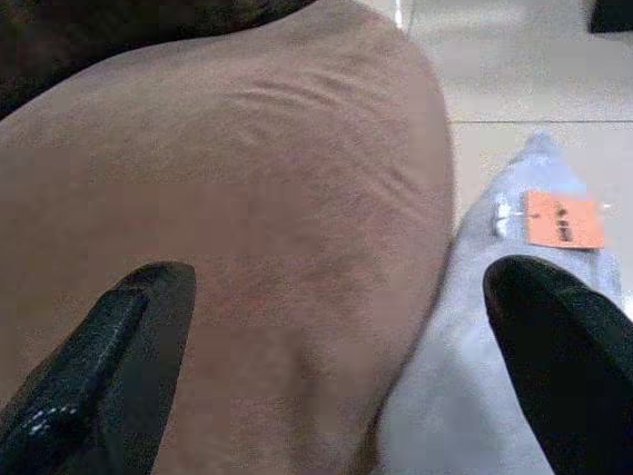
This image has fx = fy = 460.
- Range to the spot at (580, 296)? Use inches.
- approximately 3.1 in
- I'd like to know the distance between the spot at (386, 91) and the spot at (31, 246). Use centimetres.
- approximately 28.2 cm
